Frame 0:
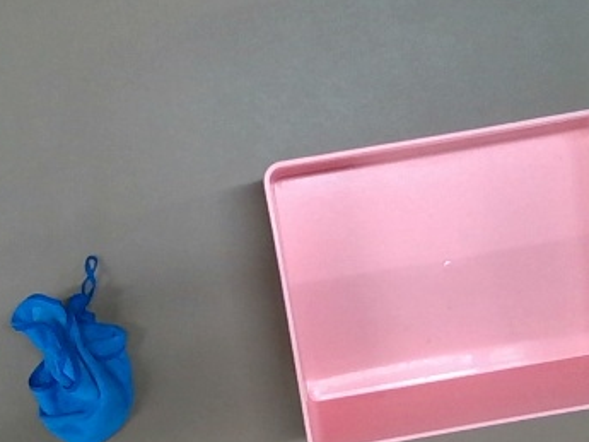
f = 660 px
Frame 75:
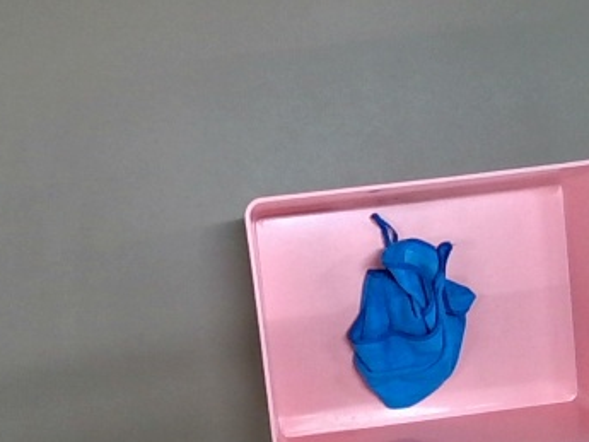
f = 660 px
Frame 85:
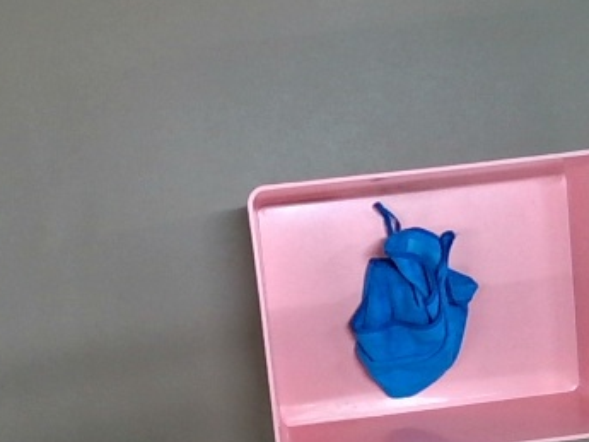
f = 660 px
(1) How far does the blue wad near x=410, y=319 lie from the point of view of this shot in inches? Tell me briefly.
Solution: Close to 24 inches.
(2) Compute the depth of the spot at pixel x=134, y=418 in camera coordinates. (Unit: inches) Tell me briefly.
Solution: 25 inches.
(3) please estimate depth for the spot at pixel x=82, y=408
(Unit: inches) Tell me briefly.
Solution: Somewhere near 25 inches.
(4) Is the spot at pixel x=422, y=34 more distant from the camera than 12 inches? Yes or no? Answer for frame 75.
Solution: yes
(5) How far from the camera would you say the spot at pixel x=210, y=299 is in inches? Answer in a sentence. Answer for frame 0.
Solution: Its depth is about 25 inches.
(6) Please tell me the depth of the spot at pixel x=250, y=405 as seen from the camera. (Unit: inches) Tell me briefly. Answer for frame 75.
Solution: 25 inches from the camera.
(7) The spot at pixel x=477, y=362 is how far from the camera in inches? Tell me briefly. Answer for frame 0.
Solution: Looks like 25 inches.
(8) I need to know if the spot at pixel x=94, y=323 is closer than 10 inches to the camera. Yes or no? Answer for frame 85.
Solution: no
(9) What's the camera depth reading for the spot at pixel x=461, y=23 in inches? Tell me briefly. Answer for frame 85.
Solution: Maybe 26 inches.
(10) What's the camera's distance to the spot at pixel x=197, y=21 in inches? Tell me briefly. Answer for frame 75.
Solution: Around 25 inches.
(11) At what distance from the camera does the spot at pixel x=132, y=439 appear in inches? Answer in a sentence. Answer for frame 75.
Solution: The depth is 25 inches.
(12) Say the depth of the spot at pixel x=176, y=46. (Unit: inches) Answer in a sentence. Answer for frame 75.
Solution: Its depth is about 25 inches.
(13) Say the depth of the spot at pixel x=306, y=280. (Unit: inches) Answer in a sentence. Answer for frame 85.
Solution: The depth is 25 inches.
